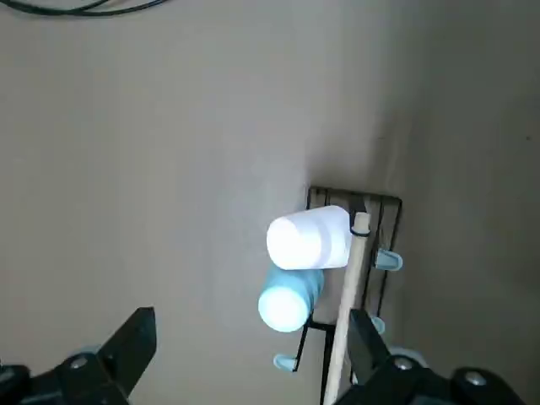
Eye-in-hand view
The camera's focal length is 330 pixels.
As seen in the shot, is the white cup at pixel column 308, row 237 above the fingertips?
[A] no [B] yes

B

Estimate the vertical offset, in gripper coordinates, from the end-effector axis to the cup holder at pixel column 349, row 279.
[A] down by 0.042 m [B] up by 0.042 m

A

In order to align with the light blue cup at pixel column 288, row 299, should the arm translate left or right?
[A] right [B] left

A

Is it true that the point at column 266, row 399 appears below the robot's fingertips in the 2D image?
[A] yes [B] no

A

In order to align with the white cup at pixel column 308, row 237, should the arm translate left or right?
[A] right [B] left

A

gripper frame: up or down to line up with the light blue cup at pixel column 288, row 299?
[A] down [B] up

A

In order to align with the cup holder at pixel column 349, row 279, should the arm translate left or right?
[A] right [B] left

A

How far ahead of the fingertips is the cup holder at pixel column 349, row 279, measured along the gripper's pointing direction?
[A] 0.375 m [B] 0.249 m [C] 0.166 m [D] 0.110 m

C

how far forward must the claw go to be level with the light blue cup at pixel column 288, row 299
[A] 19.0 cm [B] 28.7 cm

A

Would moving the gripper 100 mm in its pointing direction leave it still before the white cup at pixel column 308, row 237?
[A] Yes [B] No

A

